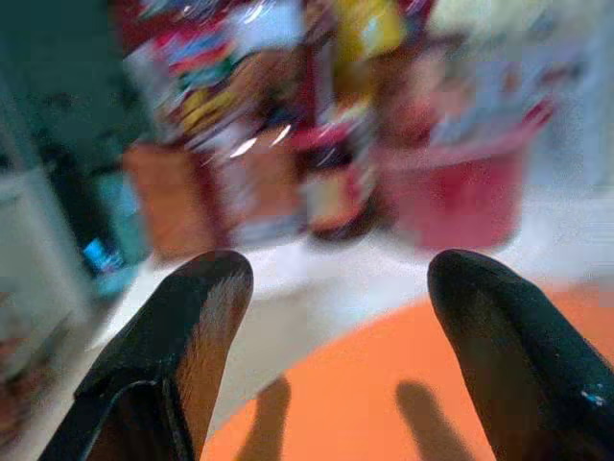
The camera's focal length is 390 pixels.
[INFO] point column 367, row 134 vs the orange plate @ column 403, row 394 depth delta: 20.2 cm.
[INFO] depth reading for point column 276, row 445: 15.0 cm.
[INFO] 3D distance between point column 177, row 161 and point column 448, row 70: 25.1 cm.
